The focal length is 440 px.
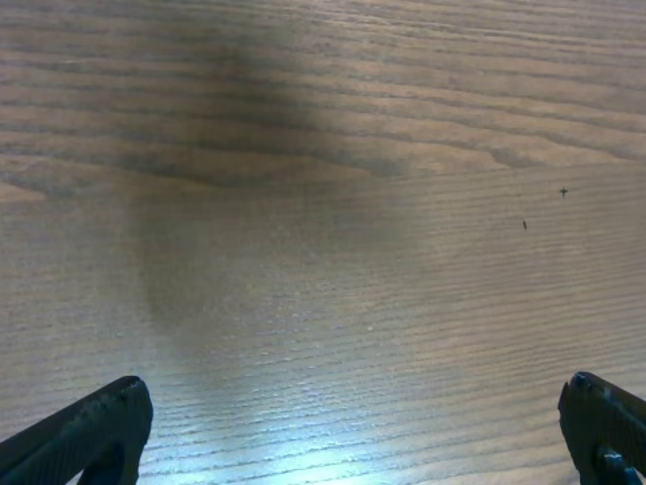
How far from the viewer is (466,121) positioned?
26.2 centimetres

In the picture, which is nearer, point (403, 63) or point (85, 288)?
point (85, 288)

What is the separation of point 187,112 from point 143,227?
0.063 m

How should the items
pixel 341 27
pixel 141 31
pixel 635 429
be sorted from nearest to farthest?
1. pixel 635 429
2. pixel 141 31
3. pixel 341 27

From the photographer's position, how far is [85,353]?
208 millimetres

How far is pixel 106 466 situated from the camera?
86 mm

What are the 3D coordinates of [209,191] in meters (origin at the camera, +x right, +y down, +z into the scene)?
(-0.057, -0.026, 0.228)

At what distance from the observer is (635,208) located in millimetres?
277

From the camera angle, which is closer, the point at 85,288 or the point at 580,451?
the point at 580,451

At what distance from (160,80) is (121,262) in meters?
0.095

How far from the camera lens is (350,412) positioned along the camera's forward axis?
0.225 metres

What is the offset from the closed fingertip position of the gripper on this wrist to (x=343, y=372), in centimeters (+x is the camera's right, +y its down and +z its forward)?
(0.5, 3.4, 13.3)

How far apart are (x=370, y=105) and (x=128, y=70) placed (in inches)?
5.06

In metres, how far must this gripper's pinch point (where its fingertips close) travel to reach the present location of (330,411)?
0.139

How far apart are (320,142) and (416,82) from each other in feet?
0.236

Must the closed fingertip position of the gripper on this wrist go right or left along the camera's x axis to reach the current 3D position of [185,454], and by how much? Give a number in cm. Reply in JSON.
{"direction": "left", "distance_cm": 7.1}

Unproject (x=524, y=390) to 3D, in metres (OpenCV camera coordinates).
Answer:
(0.117, 0.086, 0.245)

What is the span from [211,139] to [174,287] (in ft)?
0.256

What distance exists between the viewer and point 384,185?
0.246 metres

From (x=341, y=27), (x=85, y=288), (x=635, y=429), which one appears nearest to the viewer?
(x=635, y=429)

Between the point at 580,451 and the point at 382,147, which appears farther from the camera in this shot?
the point at 382,147

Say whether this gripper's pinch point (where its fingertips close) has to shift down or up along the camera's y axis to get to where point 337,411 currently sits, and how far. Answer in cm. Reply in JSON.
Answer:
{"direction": "down", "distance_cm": 5.3}

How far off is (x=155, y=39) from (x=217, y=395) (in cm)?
18.4

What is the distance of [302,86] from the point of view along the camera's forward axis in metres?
0.245

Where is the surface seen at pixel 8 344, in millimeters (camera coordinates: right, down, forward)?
(-138, 45, 203)

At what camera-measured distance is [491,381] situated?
0.793 feet

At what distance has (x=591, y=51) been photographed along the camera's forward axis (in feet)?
0.947
